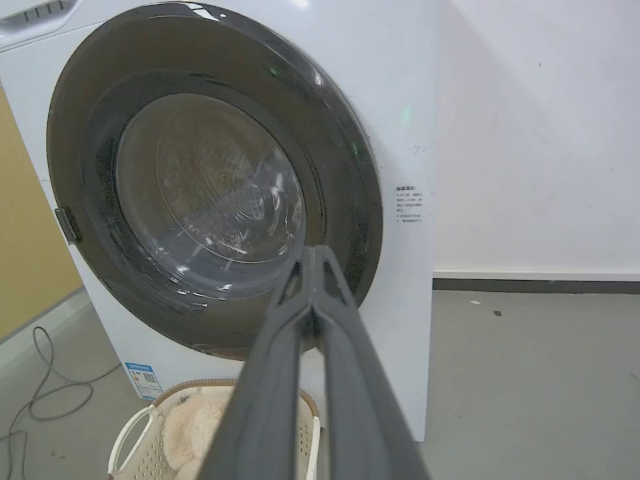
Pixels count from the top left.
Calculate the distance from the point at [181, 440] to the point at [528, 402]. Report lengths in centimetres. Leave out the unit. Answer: 65.8
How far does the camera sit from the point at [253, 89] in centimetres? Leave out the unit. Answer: 34.5
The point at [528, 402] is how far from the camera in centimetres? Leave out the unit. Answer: 65.7
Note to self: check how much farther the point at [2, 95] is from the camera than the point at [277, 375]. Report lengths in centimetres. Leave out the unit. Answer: 78.0
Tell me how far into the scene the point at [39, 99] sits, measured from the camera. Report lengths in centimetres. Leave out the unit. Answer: 43.5
